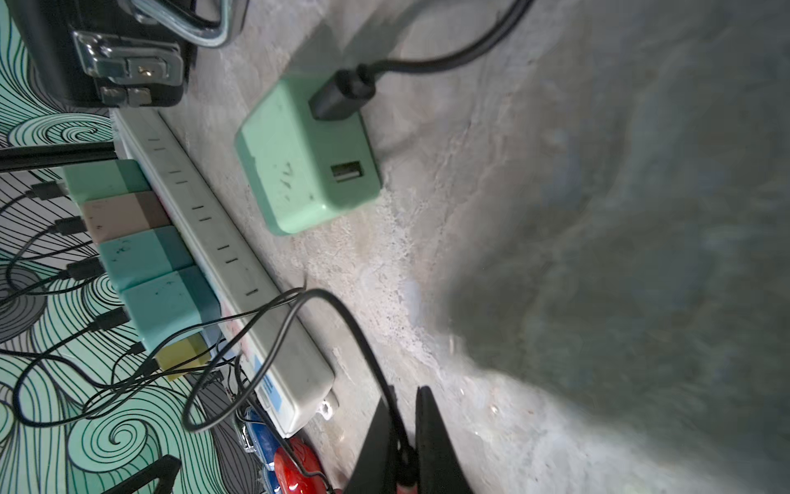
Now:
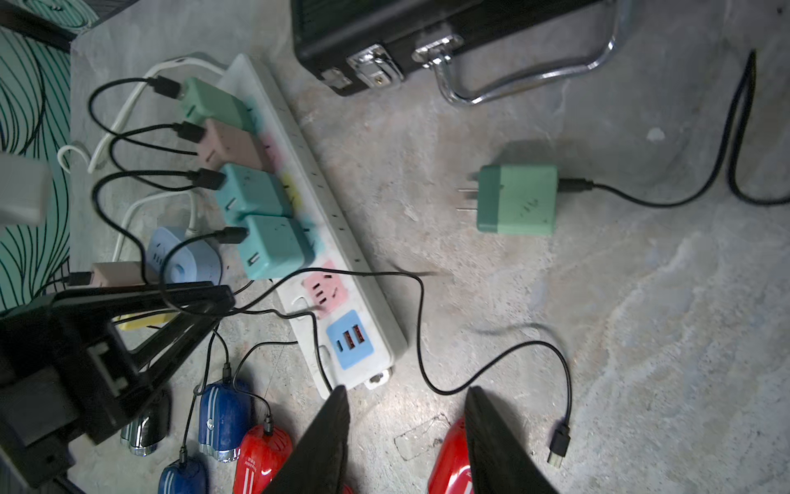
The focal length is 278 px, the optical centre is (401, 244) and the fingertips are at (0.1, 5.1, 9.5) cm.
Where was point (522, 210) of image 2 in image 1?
[284, 189]
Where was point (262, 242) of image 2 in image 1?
[134, 316]
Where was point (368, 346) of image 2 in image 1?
[276, 392]
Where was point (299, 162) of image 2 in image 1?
[175, 203]
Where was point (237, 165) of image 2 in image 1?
[110, 240]
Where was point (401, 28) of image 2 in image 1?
out of view
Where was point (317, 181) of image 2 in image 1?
[202, 214]
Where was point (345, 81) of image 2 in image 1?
[140, 90]
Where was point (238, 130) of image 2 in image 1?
[122, 197]
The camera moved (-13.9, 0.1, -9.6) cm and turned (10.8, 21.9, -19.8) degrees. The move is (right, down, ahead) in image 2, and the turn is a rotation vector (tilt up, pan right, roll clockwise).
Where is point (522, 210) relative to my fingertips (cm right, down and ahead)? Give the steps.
Same point in image 1: (284, 189)
Lens distortion: small
Corrected for the turn = (284, 189) rotated by (-10.8, -21.9, 19.8) degrees = (163, 169)
Shift in x = 163 - 522 = -359 px
Pixels from centre = 163 - 401 = -238 px
Depth = (focal length * move right - pixels from centre * move ahead) / shift = (278 * (-13.9) - (-238) * (-9.6)) / (-359) = (-3864.2 - 2284.8) / (-359) = -6149 / (-359) = 17.1 cm
Right of the camera: about 7.4 cm
Down from the camera: about -1.9 cm
From the fingertips = (right, down, depth) - fingertips = (7.4, -1.9, 17.1) - (0.1, 5.1, 9.5) = (7.3, -7.0, 7.6) cm
Would the fingertips close on that exact spot? no
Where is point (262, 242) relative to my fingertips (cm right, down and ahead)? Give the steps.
Same point in image 1: (134, 316)
Lens distortion: small
Corrected for the turn = (134, 316) rotated by (-10.8, -21.9, 19.8) degrees = (-285, 247)
Shift in x = -285 - 262 = -547 px
Pixels from centre = -285 - 401 = -686 px
Depth = (focal length * move right - pixels from centre * move ahead) / shift = (278 * (-13.9) - (-686) * (-9.6)) / (-547) = (-3864.2 - 6585.6) / (-547) = -10449.8 / (-547) = 19.1 cm
Right of the camera = (x - centre x) * depth / focal length = (262 - 401) * 19.1 / 278 = -9.6 cm
Down from the camera = (y - centre y) * depth / focal length = (242 - 244) * 19.1 / 278 = -0.1 cm
From the fingertips = (right, down, depth) - fingertips = (-9.6, -0.1, 19.1) - (0.1, 5.1, 9.5) = (-9.7, -5.2, 9.6) cm
Would the fingertips close on that exact spot? no
